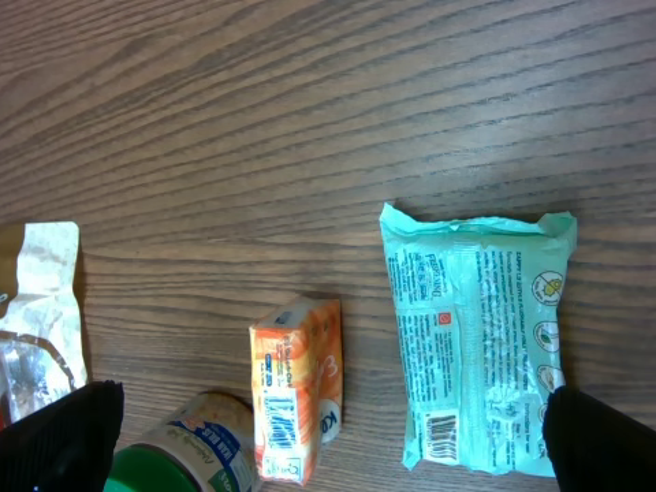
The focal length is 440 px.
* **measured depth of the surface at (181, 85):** 9.7 inches
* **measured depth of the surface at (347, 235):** 8.8 inches
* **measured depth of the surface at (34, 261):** 11.6 inches
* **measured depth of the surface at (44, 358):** 11.8 inches
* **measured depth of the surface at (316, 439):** 8.1 inches
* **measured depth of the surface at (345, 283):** 8.9 inches
